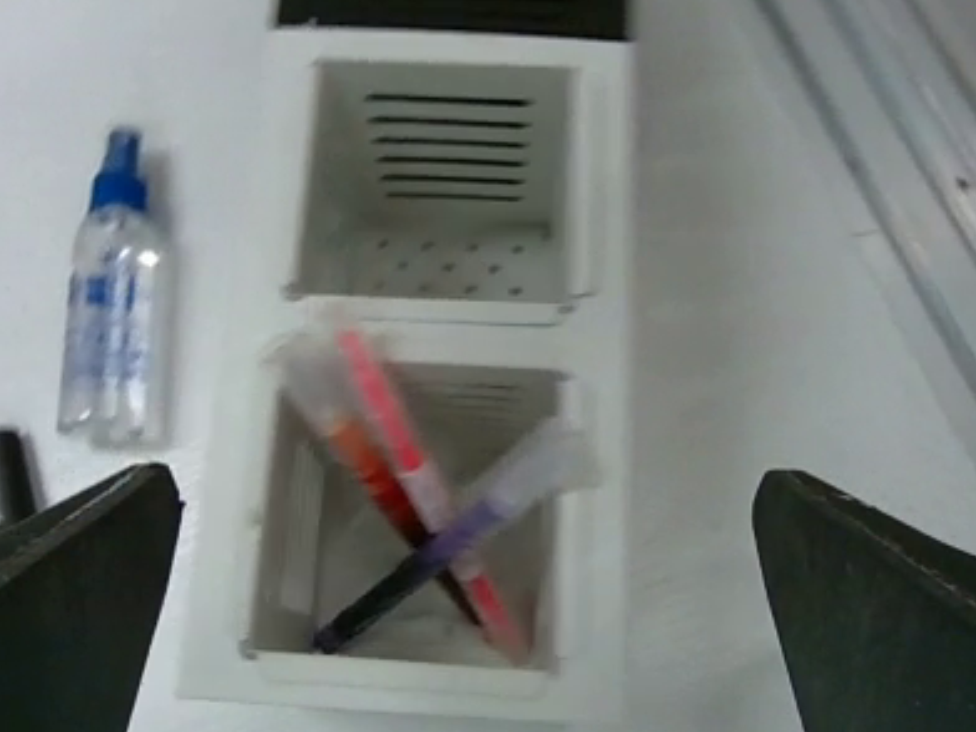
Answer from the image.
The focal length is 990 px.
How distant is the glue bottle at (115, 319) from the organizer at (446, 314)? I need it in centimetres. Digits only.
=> 17.6
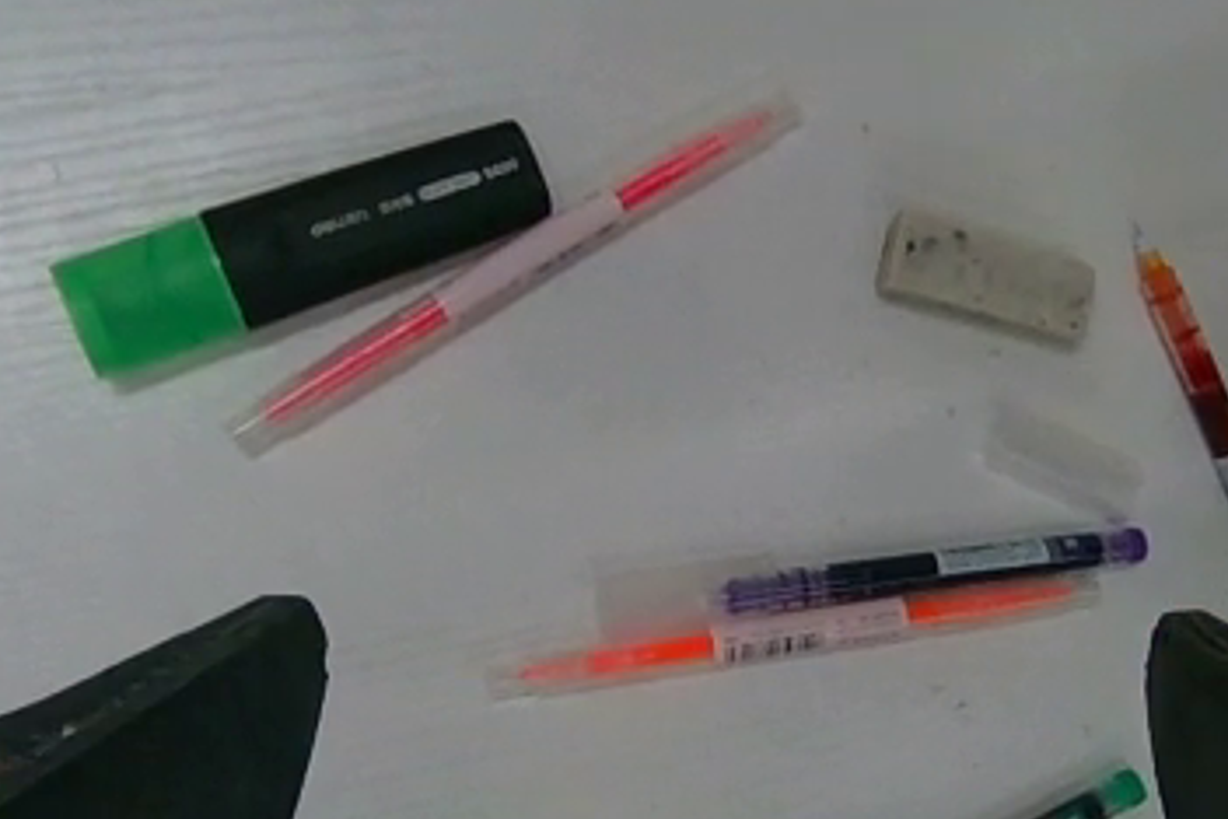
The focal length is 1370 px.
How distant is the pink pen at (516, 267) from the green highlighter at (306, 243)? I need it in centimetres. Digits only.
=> 4.6
